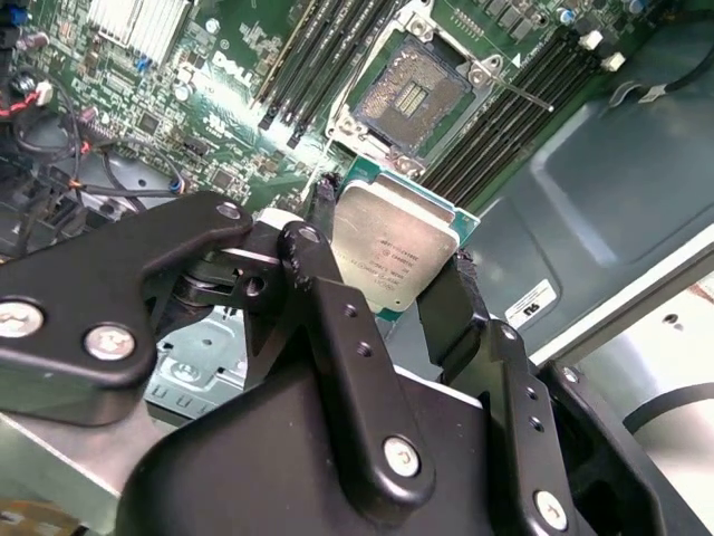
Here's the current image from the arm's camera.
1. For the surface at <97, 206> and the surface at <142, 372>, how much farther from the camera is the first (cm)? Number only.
23.4
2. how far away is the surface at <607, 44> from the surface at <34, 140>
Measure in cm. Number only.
36.2
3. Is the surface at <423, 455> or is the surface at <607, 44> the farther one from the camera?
surface at <607, 44>
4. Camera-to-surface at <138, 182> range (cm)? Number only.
33.0
